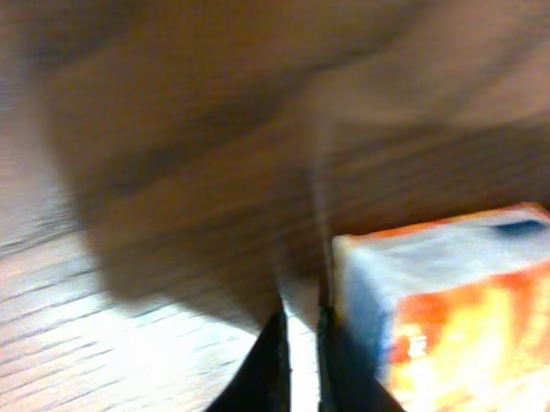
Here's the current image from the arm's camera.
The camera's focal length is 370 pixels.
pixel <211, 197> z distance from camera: 0.076 m
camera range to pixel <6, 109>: 0.064 m
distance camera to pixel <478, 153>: 0.082 m
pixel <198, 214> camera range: 0.078 m
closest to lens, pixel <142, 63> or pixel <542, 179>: Pixel <142, 63>
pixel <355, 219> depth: 0.085 m
